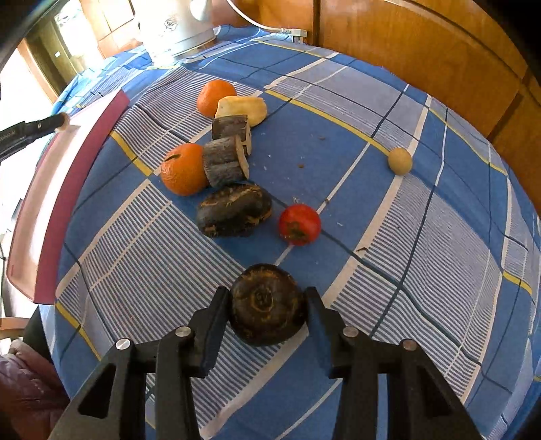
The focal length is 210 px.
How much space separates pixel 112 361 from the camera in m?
0.052

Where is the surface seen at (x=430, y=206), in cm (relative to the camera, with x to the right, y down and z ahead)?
(14.4, -2.6, 13.8)

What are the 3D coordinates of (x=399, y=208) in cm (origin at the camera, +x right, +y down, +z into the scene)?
(10.7, -2.2, 14.0)

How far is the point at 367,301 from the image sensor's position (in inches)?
4.64

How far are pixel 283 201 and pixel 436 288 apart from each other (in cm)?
13.8

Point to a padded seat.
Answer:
[24,379]

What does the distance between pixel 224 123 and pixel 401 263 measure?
0.538ft

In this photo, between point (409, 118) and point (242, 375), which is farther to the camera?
point (409, 118)

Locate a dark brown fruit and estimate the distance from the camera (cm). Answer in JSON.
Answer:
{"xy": [234, 210], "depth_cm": 10.6}

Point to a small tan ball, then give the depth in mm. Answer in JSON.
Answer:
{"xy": [400, 161], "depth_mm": 141}

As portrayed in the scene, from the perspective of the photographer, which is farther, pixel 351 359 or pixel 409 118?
pixel 409 118

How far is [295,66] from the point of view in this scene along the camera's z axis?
0.220 m

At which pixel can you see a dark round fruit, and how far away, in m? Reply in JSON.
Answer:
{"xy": [268, 305], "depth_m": 0.101}

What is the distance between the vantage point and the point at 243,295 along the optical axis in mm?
104

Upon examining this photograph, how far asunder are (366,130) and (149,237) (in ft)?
0.713

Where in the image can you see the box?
[47, 210]

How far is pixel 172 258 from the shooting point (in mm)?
135

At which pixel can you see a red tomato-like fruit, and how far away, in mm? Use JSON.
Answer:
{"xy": [299, 224], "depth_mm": 117}

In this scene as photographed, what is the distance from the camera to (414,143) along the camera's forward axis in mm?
161

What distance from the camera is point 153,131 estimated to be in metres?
0.183

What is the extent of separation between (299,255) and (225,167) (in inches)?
2.84

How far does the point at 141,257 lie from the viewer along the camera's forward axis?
136 millimetres

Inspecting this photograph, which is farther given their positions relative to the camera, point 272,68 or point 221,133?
point 272,68
